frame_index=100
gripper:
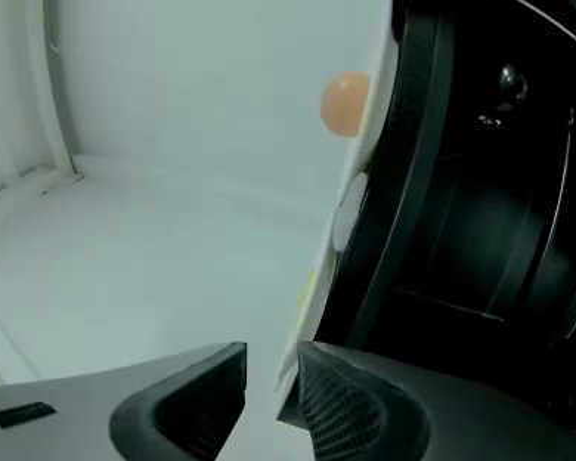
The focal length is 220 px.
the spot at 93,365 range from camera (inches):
16.0
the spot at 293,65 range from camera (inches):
23.8
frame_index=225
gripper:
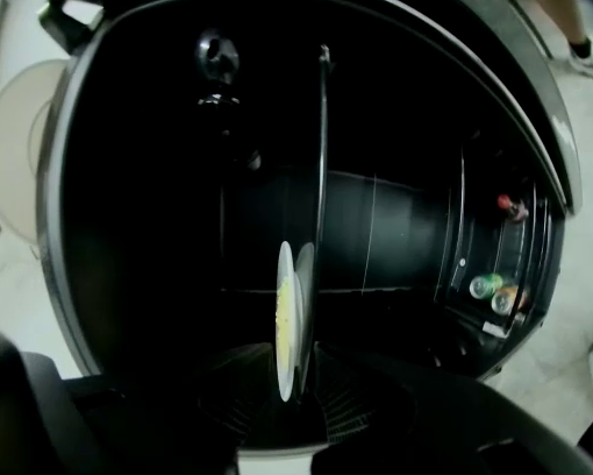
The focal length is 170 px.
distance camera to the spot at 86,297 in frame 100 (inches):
21.6
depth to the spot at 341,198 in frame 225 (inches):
15.3
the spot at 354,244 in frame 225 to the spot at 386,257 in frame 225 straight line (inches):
4.0
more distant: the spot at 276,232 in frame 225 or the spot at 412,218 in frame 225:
spot at 412,218 in frame 225
